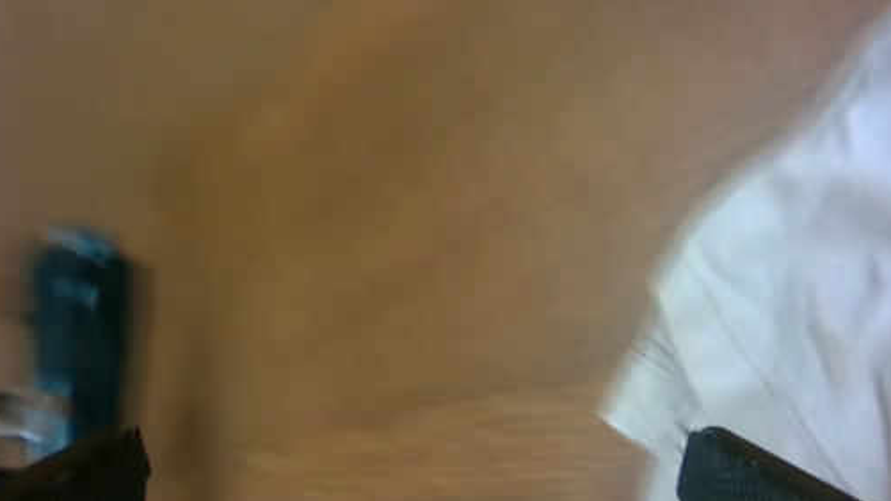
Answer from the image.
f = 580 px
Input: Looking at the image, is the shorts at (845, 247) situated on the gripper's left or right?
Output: right
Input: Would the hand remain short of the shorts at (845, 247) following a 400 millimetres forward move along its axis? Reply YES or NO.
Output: NO
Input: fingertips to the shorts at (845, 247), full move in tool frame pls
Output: right: 186 millimetres, down: 33 millimetres, forward: 154 millimetres
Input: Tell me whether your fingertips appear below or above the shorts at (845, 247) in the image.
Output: below
